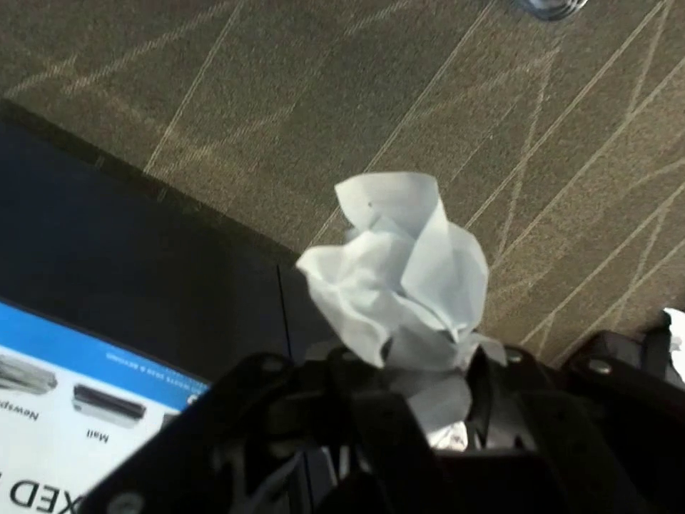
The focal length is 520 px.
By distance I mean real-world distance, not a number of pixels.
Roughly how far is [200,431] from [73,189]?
652 mm

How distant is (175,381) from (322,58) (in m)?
0.52

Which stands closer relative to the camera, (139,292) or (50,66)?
(139,292)

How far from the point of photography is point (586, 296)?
1.08m

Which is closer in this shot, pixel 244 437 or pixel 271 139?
pixel 244 437

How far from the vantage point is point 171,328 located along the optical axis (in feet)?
1.79

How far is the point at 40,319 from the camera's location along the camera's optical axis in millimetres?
441

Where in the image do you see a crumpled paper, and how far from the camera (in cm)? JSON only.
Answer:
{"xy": [405, 285], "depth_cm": 13.8}

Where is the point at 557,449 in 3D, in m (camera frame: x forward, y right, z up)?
(0.088, 0.035, -0.031)

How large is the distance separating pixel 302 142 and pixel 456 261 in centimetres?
72.7

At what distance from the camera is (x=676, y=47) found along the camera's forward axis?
848 mm

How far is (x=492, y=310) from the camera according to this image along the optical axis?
3.501 ft

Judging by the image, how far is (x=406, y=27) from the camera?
30.58 inches

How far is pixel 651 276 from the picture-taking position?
1079mm

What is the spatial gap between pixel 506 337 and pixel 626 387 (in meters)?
1.03

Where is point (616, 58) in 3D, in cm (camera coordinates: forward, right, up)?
(84.3, 42.1, 30.7)

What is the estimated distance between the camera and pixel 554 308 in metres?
1.08

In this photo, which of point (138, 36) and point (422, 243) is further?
point (138, 36)
